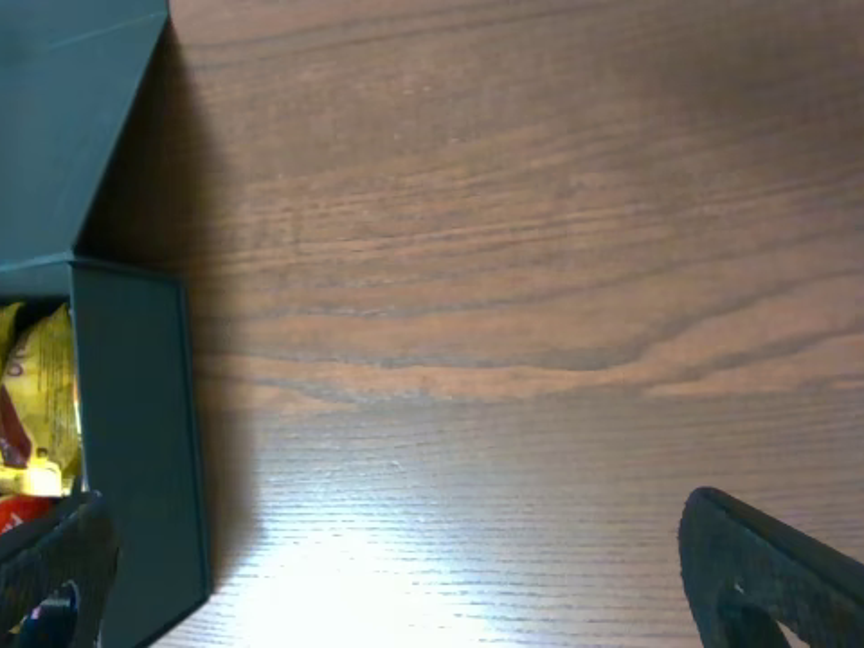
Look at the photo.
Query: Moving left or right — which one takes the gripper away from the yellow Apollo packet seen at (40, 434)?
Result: right
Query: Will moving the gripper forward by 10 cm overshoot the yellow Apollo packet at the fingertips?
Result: no
